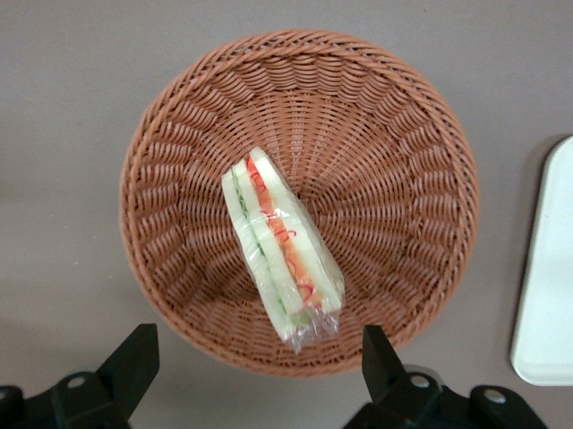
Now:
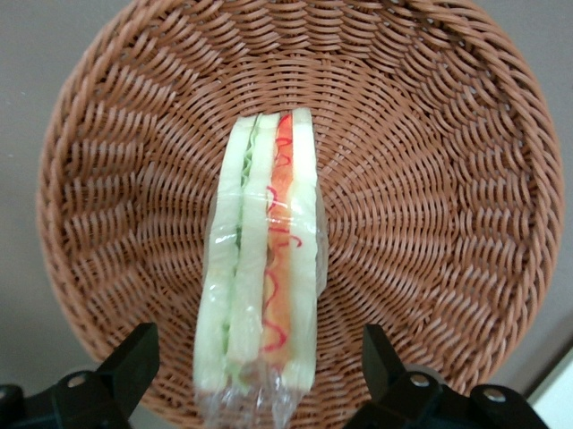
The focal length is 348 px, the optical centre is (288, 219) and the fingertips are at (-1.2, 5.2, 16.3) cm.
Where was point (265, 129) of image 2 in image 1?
[241, 174]
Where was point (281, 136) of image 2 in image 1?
[252, 173]
